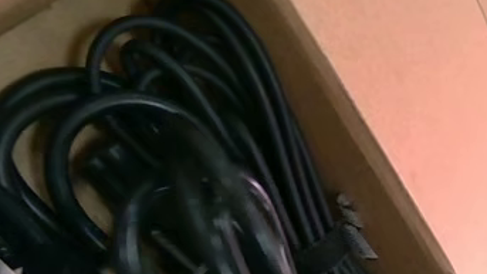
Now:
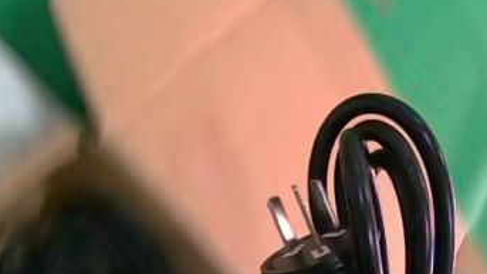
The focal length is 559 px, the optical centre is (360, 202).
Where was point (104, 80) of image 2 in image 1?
out of view
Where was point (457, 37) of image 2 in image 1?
out of view
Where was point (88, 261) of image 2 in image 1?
[190, 69]
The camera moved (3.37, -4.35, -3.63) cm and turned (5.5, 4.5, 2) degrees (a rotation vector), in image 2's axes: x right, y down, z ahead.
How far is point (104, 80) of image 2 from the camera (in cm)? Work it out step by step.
Match in image 1: out of view, so can't triangulate
Depth ~ 19.1 cm
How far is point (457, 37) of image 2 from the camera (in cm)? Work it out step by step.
Match in image 1: out of view, so can't triangulate
Depth ~ 46.8 cm
